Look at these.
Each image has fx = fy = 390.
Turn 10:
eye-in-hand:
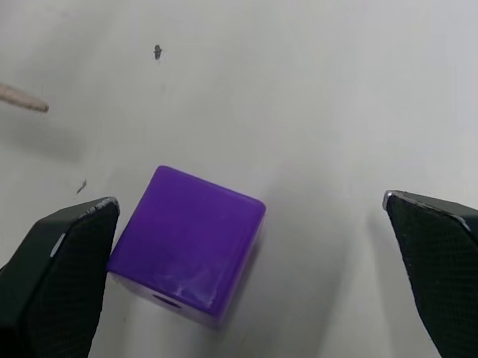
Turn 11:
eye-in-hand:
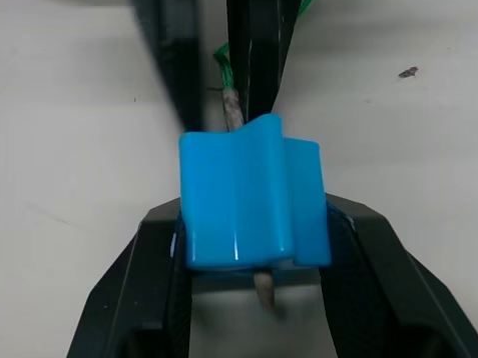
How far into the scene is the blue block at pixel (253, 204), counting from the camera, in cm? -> 7.6 centimeters
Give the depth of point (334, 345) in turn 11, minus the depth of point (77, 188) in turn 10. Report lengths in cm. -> -3.0 centimeters
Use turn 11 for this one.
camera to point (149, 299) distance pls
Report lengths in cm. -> 6.1 centimeters
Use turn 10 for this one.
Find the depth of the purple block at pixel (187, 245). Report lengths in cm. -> 8.7 centimeters
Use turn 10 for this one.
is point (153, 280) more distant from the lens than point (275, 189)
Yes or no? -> No
